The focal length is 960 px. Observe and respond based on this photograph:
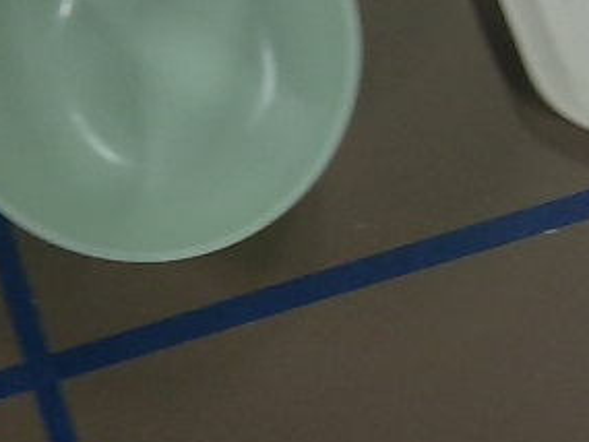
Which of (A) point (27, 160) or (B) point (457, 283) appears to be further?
(B) point (457, 283)

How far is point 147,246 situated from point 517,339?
141mm

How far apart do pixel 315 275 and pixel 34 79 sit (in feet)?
0.392

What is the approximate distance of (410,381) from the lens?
34.8 centimetres

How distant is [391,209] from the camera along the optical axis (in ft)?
1.137

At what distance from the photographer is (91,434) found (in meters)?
0.352

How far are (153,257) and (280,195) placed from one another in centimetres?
4.4

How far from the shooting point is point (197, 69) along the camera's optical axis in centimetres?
33.6

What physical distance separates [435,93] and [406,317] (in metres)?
0.081

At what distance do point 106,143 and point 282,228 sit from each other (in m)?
0.069

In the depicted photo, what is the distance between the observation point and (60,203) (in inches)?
11.90

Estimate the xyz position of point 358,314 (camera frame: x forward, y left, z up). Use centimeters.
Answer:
(34.8, -2.3, -3.4)

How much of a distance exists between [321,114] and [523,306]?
0.347ft

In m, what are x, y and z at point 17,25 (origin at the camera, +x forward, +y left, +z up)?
(0.317, 0.092, 0.065)

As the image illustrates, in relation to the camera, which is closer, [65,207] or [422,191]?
[65,207]

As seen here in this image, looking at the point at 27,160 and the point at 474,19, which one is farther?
the point at 474,19

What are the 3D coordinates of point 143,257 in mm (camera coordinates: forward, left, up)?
(277, 43, -10)

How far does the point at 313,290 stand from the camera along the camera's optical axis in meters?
0.349

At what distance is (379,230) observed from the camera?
34.7 cm

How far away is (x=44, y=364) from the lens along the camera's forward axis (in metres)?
0.352

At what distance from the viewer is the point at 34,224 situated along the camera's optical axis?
0.937 ft
